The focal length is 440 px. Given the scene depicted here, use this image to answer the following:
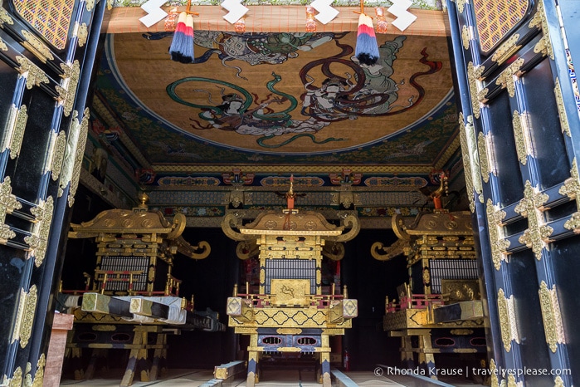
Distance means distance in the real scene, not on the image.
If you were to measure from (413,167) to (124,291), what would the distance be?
6.05 meters

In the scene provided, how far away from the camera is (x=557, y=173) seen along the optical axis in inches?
104

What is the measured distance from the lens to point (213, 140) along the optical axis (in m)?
8.17

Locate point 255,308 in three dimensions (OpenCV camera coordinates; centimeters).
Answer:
(-43, 142, 540)

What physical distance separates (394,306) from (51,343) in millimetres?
4659

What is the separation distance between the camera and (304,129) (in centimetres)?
772

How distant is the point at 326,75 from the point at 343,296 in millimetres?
2997

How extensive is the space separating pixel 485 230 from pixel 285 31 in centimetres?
237

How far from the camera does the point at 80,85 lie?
3564mm

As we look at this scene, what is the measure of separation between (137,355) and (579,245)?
4807 mm

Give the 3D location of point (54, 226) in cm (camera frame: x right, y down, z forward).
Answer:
(-172, 24, 318)

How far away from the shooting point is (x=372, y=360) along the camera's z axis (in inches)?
325

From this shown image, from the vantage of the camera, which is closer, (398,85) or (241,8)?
(241,8)

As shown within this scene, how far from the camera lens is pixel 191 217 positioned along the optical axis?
907cm

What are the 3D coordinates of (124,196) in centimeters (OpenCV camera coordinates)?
(-320, 6, 848)

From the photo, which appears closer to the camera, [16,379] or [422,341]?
[16,379]

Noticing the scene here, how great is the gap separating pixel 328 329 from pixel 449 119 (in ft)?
13.5

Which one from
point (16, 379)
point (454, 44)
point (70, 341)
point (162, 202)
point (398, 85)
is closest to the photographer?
point (16, 379)

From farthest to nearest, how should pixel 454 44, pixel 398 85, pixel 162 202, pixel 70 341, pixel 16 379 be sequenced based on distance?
pixel 162 202
pixel 398 85
pixel 70 341
pixel 454 44
pixel 16 379

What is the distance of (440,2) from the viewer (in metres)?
4.01

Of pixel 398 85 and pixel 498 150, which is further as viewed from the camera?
pixel 398 85

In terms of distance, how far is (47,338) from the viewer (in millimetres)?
3053

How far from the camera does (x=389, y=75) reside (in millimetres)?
6109
